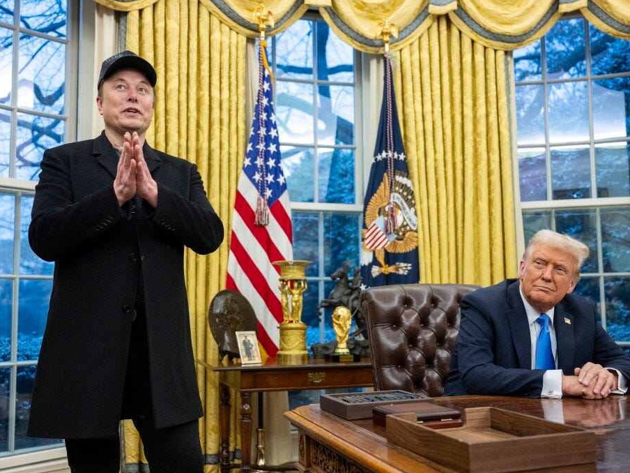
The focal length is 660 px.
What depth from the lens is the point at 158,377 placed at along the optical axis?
170cm

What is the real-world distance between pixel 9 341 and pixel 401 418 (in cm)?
288

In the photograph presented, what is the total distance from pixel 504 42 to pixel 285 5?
1.47 m

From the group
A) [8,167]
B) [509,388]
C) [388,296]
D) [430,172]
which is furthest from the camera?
[430,172]

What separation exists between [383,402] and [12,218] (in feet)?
8.92

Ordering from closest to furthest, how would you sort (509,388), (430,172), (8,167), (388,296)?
1. (509,388)
2. (388,296)
3. (8,167)
4. (430,172)

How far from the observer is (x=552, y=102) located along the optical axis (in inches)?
182

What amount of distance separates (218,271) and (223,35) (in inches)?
55.9

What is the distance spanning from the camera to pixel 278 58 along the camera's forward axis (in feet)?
14.5

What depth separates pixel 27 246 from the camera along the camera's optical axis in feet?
11.5

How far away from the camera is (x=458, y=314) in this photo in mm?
2416

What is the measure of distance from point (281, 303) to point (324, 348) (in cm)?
35

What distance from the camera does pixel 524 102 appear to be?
183 inches

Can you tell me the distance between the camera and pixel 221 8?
3.93m

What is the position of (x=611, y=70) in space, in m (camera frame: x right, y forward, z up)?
(2.05, 4.59, 1.15)

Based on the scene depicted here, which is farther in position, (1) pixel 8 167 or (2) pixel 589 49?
(2) pixel 589 49

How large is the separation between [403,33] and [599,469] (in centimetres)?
376

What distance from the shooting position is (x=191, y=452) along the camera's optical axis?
69.3 inches

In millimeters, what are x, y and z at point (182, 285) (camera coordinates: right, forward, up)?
(-374, 1863, -139)

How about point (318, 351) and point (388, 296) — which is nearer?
point (388, 296)

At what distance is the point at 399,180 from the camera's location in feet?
13.6

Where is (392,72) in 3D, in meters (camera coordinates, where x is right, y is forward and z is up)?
(0.49, 4.25, 1.05)
